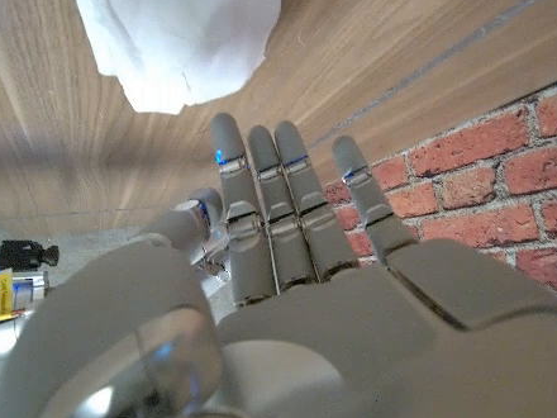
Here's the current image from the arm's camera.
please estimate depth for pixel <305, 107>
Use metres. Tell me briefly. Pixel <305, 107> has a depth from the camera of 0.33 m.
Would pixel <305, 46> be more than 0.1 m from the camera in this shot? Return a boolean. True
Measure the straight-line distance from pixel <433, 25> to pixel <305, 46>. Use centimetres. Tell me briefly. The actual distance between pixel <433, 25> and pixel <305, 46> is close to 11 cm.
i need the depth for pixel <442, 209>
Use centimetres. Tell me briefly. The range from the camera to pixel <442, 209> is 57 cm.
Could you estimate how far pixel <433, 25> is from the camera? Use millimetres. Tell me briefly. The distance between the lens and pixel <433, 25> is 246 mm.
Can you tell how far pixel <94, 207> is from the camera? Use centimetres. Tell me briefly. The range from the camera to pixel <94, 207> is 54 cm.
